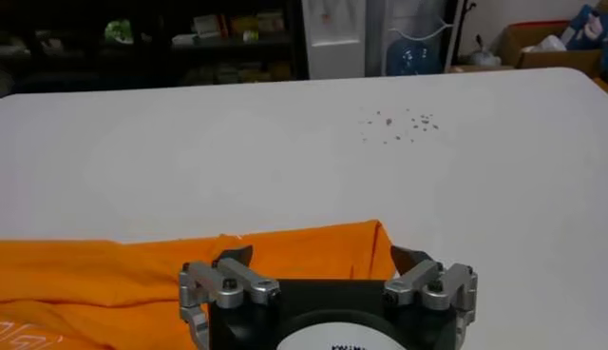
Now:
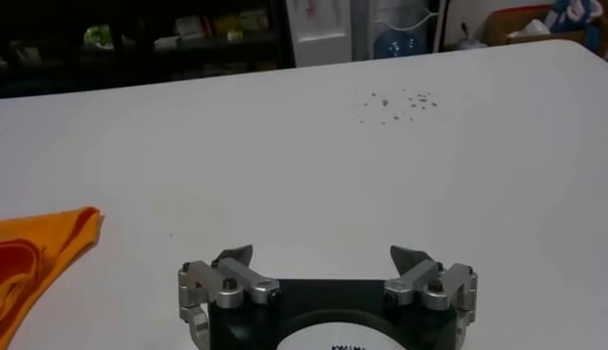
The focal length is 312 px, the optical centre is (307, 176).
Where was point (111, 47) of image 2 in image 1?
[131, 41]
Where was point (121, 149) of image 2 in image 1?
[137, 151]
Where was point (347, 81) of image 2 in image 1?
[354, 97]
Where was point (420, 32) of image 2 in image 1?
[434, 43]
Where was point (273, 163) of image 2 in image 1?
[278, 174]
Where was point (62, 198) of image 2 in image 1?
[81, 195]
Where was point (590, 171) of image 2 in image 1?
[576, 203]
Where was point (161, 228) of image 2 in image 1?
[171, 230]
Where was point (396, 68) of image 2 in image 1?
[402, 86]
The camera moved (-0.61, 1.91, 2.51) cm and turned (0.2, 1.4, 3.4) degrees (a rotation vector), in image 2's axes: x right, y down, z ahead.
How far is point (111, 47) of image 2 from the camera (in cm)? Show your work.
Same point in image 1: (131, 41)
Lens distortion: small
With the camera's turn undone = (131, 41) rotated by (-0.2, -1.4, -3.4) degrees = (113, 51)
Disparity in y = 51 - 47 = 4 px, too small to triangulate
Estimated depth ~ 168.6 cm
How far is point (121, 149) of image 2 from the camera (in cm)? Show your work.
Same point in image 1: (137, 151)
Lens distortion: small
With the camera's turn undone = (137, 151) rotated by (-0.2, -1.4, -3.4) degrees = (126, 162)
Disparity in y = 162 - 149 = 13 px
Pixels from centre = 162 - 176 = -14 px
Depth = (focal length * move down - pixels from centre * move ahead) / disparity = (312 * 1.91 - (-14) * 2.51) / 13 = (595.92 - (-35.14)) / 13 = 631.06 / 13 = 48.5 cm
